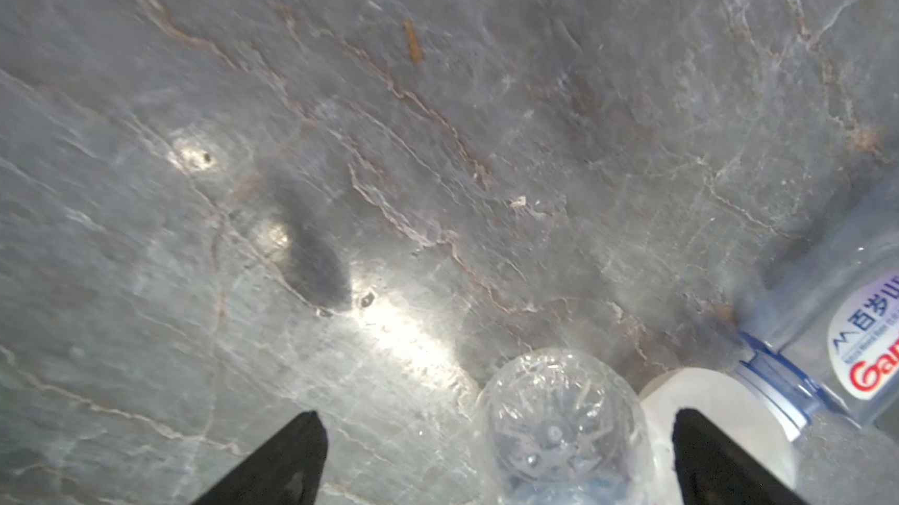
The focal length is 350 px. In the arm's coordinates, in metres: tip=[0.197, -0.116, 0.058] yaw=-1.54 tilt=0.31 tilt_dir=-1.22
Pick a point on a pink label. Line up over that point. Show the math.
Pink label: at (892, 317)
Going straight down, the gripper lands at: (449, 324)
Error right in the picture: about 0.165 m
Error up in the picture: about 0.004 m
Picture right, in the arm's axes = (cos(yaw), sin(yaw)) = (cos(-1.54), sin(-1.54)) = (0.031, -1.000)
Picture up, in the arm's axes = (-sin(yaw), cos(yaw)) = (1.000, 0.031)
Move = error right * picture right + error up * picture up = 0.165 * (0.031, -1.000) + 0.004 * (1.000, 0.031) = (0.009, -0.165) m
New position = tip + move = (0.197, -0.116) + (0.009, -0.165) = (0.206, -0.281) m
Length of the move = sqrt(0.009^2 + (-0.165)^2) = 0.165 m
Already lined up (within 0.02 m)? 0.165 >= 0.02, so no
